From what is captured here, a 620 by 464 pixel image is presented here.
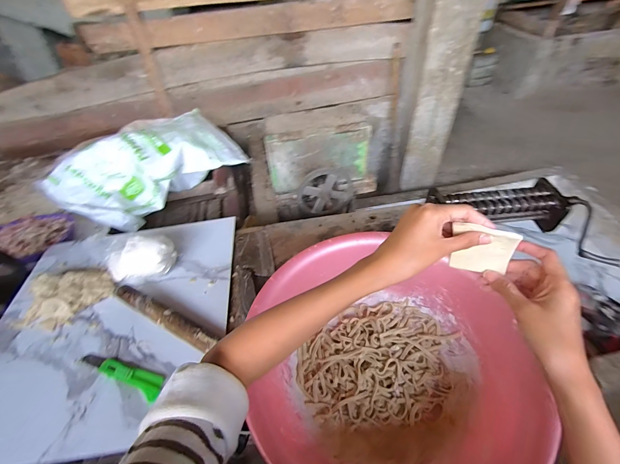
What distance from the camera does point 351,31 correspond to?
5.015 ft

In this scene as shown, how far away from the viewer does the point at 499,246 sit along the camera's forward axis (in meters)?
0.314

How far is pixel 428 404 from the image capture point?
467 millimetres

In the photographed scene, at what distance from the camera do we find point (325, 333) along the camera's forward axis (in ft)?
1.850

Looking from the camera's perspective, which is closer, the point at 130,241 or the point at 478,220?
the point at 478,220

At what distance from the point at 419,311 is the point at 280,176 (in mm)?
703

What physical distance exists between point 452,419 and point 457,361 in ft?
0.299

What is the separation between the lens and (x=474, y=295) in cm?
50.9

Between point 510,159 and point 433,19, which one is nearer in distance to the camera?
point 433,19

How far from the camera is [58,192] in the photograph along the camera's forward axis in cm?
114.6

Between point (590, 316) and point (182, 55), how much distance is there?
2.180m

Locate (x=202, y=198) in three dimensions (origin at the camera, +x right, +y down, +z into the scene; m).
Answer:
(-0.510, -0.158, 1.452)

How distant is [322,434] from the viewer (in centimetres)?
45.4

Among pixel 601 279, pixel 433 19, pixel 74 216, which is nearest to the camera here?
pixel 74 216

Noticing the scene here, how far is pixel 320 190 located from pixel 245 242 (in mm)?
388

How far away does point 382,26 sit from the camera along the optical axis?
1.533 metres

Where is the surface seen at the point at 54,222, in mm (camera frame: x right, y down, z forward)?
(-900, -32, 1077)

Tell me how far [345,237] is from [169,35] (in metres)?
1.429

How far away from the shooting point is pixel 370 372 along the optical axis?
0.494 metres

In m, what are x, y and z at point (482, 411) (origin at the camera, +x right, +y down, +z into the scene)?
(0.248, 0.258, 0.440)

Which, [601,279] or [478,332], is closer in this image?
[478,332]

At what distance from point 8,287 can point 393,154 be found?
180.1cm

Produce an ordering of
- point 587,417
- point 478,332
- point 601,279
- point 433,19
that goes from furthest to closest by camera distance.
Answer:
point 601,279 > point 433,19 > point 478,332 > point 587,417
